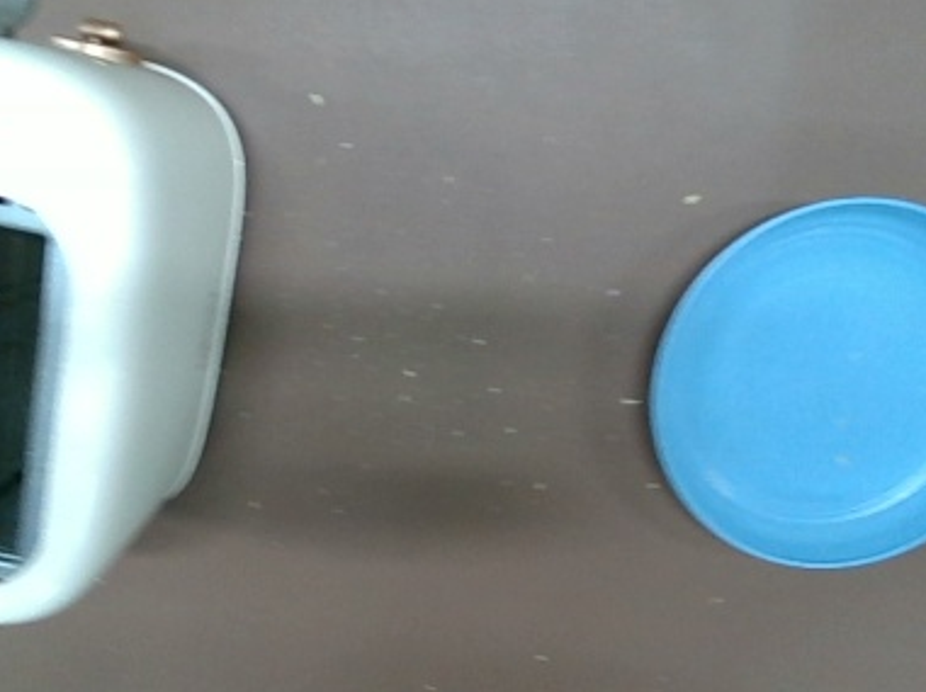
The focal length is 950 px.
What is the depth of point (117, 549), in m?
0.398
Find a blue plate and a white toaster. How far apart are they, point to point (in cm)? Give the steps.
Blue plate: at (847, 372), depth ~ 50.1 cm
White toaster: at (69, 176), depth ~ 32.0 cm
Difference in the image plane ~ 34.8 cm
Depth difference = 50.1 - 32.0 = 18.1 cm
Total distance = sqrt(difference in the image plane**2 + depth difference**2) = sqrt(34.8**2 + 18.1**2) = 39.2 cm
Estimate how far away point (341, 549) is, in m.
0.534
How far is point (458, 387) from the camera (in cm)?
50.9
